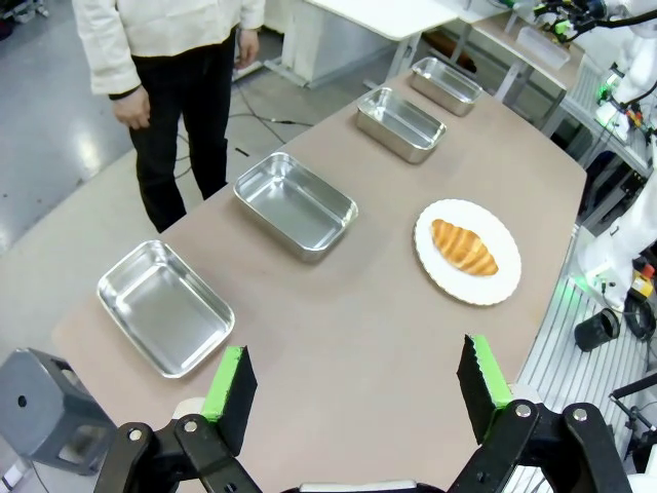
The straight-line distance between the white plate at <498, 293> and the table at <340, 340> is 300 millimetres.
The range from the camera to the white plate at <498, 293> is 613 millimetres.
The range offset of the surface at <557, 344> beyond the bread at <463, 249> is 153 millimetres.
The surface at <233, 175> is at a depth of 1778 millimetres.
